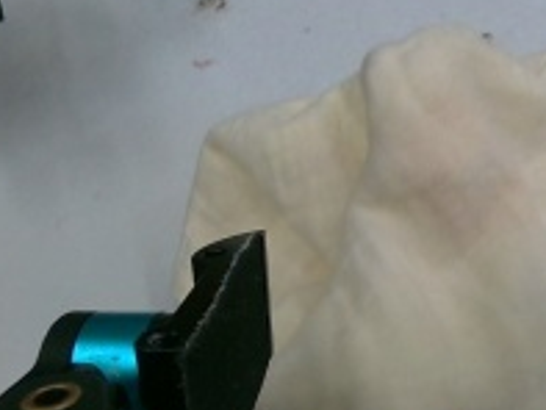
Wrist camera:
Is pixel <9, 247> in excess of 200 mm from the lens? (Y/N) Y.
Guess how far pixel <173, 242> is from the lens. The range from the camera to pixel <173, 242> is 238 mm.
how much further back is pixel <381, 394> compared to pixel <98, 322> Taking pixel <98, 322> as the reference, pixel <381, 394> is farther away by 78 mm.
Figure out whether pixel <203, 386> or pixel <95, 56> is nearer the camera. Pixel <95, 56> and pixel <203, 386> differ in depth, and the closer of them is pixel <203, 386>.
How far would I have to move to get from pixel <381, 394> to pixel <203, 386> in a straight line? A string stretched from pixel <381, 394> to pixel <203, 386> would measure 100 mm.
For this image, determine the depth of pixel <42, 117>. The range from the camera to pixel <42, 117> is 319 mm.
